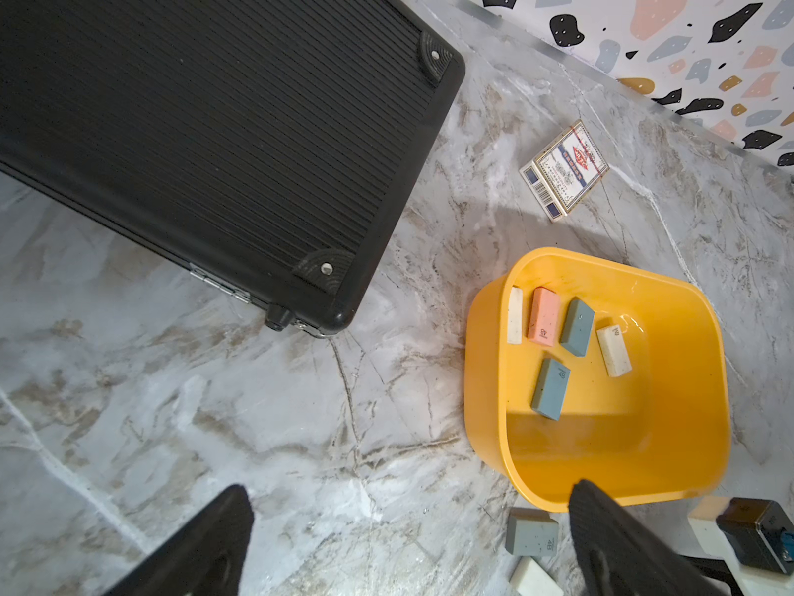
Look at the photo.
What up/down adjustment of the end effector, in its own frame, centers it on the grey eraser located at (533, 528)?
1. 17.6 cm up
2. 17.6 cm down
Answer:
2
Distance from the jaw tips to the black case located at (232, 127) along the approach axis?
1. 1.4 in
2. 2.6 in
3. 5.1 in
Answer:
3
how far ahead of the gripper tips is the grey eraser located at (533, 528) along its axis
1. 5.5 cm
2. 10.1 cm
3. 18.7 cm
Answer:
2
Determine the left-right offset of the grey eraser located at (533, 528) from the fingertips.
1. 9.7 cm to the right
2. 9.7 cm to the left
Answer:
1
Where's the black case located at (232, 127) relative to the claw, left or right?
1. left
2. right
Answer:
1
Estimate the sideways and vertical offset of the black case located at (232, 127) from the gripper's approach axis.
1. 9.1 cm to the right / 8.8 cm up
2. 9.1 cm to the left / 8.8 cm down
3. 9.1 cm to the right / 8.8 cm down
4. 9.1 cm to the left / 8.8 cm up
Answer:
4
